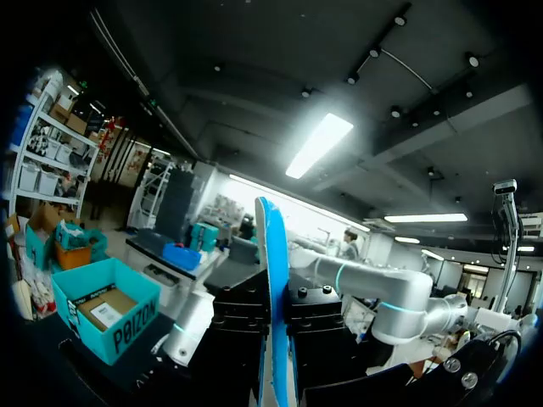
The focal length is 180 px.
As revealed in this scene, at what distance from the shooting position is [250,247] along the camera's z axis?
2.239 metres

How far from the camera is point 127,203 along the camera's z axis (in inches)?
110.20

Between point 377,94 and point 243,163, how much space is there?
3551 millimetres

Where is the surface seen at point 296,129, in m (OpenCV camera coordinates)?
(0.316, -1.241, 2.617)

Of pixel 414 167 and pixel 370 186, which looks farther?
pixel 370 186

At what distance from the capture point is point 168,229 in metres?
1.581

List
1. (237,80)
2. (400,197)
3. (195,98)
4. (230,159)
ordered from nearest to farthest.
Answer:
(237,80)
(195,98)
(400,197)
(230,159)

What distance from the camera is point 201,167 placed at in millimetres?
4481

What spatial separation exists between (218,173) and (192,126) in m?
1.691

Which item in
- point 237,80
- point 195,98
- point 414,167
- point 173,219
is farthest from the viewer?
point 195,98

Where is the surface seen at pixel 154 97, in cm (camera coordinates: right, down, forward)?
(-206.6, -187.8, 208.7)

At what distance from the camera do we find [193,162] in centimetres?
446.1

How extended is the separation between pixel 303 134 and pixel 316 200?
2106 mm

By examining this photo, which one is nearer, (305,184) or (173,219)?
(173,219)

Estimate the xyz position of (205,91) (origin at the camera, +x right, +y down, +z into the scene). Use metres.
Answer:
(-1.118, -1.844, 2.246)

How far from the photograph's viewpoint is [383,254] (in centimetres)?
473.5

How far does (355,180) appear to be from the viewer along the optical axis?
352.0 centimetres

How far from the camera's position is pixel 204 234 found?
5.939 feet

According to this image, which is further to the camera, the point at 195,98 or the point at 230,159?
the point at 230,159

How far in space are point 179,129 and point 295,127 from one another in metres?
2.379

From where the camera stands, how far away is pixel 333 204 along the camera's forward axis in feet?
14.736

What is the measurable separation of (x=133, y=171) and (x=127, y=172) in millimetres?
163

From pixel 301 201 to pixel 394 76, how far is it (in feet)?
12.047
